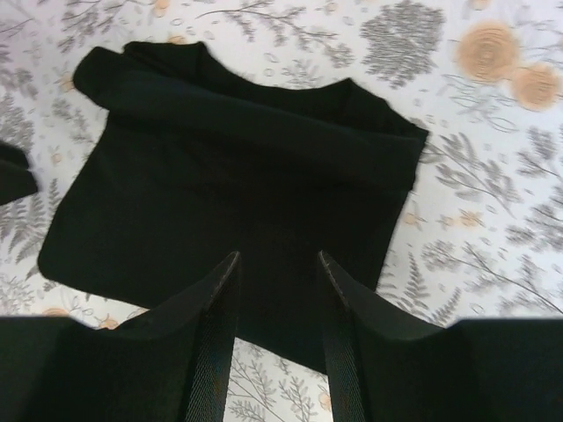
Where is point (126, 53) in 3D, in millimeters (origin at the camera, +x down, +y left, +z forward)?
(-129, 124, 273)

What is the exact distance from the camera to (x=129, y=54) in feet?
0.891

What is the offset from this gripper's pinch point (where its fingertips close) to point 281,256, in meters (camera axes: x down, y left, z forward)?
(0.012, -0.002, 0.108)

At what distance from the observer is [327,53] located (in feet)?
0.859

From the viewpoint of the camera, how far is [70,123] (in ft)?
1.000

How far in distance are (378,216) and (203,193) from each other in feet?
0.431

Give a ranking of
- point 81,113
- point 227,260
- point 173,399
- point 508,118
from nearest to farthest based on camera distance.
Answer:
1. point 173,399
2. point 227,260
3. point 508,118
4. point 81,113

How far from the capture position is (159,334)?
0.062m

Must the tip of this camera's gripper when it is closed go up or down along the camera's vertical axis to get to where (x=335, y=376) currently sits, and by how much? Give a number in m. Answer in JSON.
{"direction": "down", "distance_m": 0.025}

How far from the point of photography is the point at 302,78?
26.6cm

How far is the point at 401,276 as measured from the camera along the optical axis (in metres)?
0.262

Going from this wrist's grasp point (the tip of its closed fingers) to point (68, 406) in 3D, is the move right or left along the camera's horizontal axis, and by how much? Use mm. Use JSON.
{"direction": "left", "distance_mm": 21}

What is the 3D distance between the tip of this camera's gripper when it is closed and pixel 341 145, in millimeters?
89

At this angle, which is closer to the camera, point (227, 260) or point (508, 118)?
point (227, 260)

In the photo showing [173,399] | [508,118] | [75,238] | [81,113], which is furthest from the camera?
[81,113]

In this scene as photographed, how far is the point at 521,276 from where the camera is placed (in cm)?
24.7

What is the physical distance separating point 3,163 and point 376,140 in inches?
7.84

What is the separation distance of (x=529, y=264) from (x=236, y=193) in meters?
0.219

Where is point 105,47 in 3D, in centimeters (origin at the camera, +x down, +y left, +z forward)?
(-14.5, 15.2, 29.4)

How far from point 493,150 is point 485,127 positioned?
17 millimetres

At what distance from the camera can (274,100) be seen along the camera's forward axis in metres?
0.267

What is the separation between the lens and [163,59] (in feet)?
0.897

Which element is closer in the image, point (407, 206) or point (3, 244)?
point (407, 206)

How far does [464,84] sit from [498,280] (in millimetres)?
144

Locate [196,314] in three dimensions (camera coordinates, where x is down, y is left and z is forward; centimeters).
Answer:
(2.4, 2.0, 8.2)

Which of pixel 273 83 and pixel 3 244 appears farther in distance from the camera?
pixel 3 244

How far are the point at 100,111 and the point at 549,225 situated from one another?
0.366 m
